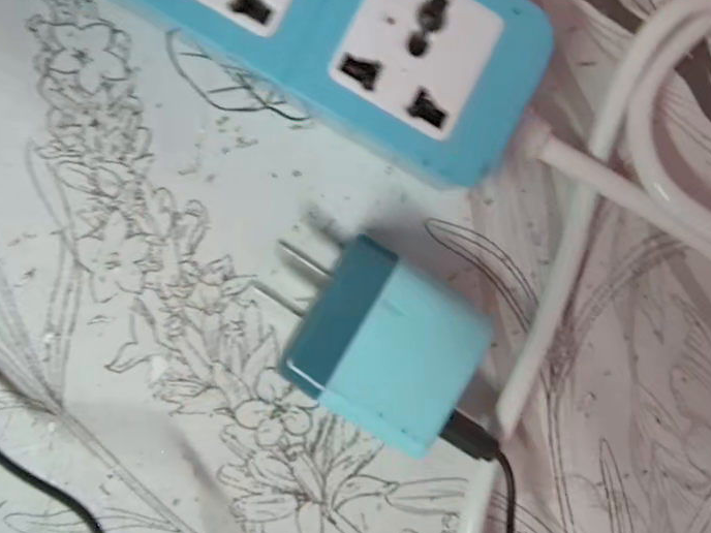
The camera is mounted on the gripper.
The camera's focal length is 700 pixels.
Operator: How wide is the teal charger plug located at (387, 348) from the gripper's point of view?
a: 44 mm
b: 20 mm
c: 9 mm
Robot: a
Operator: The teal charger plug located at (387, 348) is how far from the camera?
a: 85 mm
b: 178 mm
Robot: b
